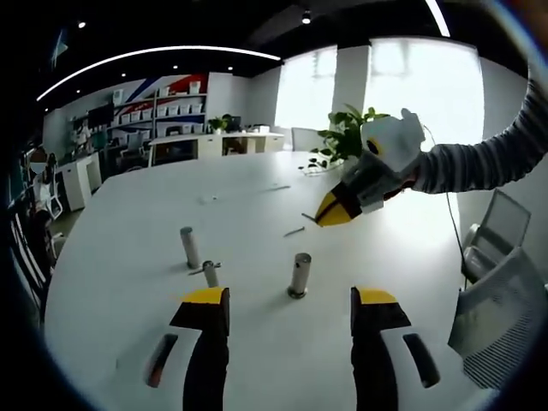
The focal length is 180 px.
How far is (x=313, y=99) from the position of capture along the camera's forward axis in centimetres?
312.8

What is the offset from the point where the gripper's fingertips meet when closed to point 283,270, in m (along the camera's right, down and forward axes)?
(-0.006, 0.036, 0.154)

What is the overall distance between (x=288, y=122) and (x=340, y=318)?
4264 millimetres

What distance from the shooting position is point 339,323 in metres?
0.188

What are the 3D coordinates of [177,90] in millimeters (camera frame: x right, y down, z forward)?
(-3080, -3389, 3666)

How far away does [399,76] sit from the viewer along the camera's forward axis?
64.81 inches

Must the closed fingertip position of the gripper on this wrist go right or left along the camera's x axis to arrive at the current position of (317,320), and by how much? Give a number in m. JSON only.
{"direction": "right", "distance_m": 0.036}

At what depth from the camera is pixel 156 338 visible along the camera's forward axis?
0.128 metres

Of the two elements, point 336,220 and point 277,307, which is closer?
point 277,307

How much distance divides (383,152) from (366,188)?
0.201 ft

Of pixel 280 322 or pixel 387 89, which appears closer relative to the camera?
pixel 280 322

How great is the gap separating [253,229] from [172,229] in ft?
0.577

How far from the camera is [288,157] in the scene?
3.571ft

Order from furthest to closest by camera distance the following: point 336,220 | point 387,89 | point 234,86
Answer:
point 234,86 → point 387,89 → point 336,220

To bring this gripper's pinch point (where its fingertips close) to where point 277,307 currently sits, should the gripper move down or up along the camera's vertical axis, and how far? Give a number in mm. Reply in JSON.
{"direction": "down", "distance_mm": 67}

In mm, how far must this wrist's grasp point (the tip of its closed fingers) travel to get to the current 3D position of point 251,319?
112

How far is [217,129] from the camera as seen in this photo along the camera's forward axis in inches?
115.81

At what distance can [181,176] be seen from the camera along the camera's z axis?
626 mm

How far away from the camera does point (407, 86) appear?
1.624 metres

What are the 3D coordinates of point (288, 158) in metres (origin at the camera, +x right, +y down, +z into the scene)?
(0.021, -0.303, 1.069)

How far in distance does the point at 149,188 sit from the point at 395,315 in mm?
700

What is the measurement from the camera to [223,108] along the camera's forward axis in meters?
4.609

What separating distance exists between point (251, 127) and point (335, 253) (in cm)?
403.2

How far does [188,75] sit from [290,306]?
6.003 metres

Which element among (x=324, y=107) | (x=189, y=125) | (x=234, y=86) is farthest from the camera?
(x=234, y=86)

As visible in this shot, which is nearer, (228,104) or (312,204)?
(312,204)

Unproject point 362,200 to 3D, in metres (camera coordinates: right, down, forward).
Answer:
(0.104, -0.011, 0.229)
